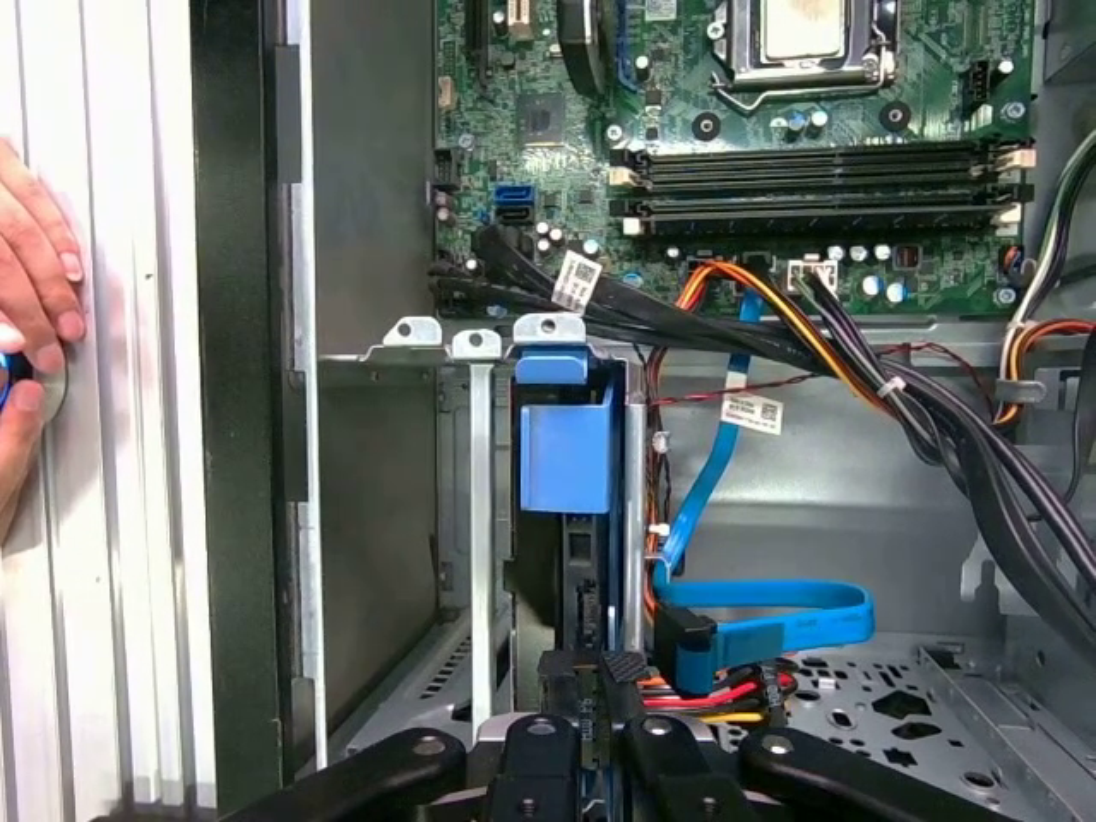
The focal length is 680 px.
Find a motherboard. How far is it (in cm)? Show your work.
Location: (834, 137)
Edge pixels: (435, 157), (1033, 157)
Size in pixels = 1033 - 435 = 598 px
Physical size: about 23.9 cm
Depth = focal length * physical size / size in pixels = 680 * 23.9 / 598 = 27.2 cm
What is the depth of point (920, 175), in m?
0.266
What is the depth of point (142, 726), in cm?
37.9
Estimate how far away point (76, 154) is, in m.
0.363
